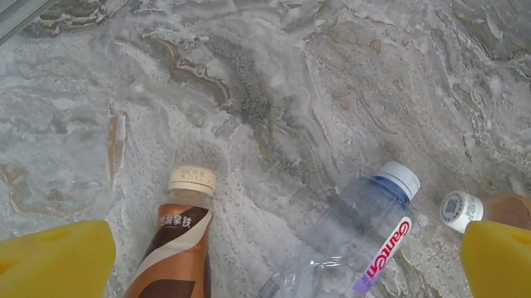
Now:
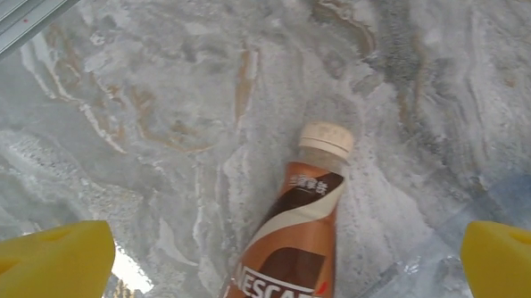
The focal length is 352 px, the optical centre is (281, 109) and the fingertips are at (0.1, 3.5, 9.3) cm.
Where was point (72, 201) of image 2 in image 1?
out of view
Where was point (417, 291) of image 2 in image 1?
out of view
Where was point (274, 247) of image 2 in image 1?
[147, 282]
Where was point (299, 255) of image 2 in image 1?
[171, 285]
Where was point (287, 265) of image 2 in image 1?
[161, 296]
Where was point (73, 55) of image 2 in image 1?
out of view
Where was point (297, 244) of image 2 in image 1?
[169, 275]
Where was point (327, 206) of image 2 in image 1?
[195, 237]
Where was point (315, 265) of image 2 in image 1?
[186, 291]
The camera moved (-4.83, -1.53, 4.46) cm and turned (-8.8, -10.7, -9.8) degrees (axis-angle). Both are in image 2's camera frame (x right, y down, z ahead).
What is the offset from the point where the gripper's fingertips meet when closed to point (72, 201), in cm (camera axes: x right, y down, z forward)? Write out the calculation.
Match in image 1: out of view, so can't triangulate
Depth ≈ 22.0 cm
Right of the camera ≈ -13.3 cm
Down from the camera ≈ 5.8 cm
From the fingertips = (right, down, depth) − fingertips = (-13.3, 5.8, 22.0) − (0.1, 3.5, 9.3) = (-13.4, 2.3, 12.7) cm
Would the fingertips close on that exact spot? no
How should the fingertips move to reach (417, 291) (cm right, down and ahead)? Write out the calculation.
Match in image 1: out of view, so can't triangulate
Depth ≈ 23.4 cm
Right of the camera ≈ 9.1 cm
Down from the camera ≈ 12.3 cm
From the fingertips = (right, down, depth) − fingertips = (9.1, 12.3, 23.4) − (0.1, 3.5, 9.3) = (9.0, 8.8, 14.1) cm
Would the fingertips close on that exact spot? no
